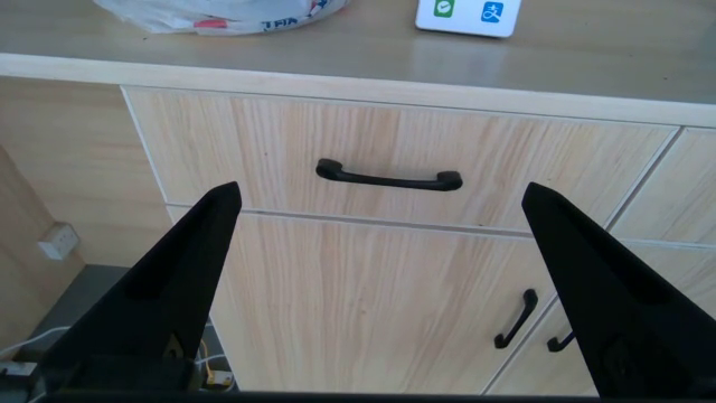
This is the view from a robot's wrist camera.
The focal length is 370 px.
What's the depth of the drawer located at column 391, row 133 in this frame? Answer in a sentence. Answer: The estimated depth of the drawer located at column 391, row 133 from the camera is 29.0 cm.
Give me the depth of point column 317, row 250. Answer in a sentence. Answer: The distance between the camera and point column 317, row 250 comes out to 39.1 cm.
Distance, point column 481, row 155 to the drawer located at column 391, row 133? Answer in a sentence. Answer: A straight line from point column 481, row 155 to the drawer located at column 391, row 133 would be 7.6 cm long.
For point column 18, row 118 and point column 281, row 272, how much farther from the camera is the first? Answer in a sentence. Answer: The depth of point column 18, row 118 exceeds that of point column 281, row 272 by 45.8 cm.
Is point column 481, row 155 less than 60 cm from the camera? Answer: yes
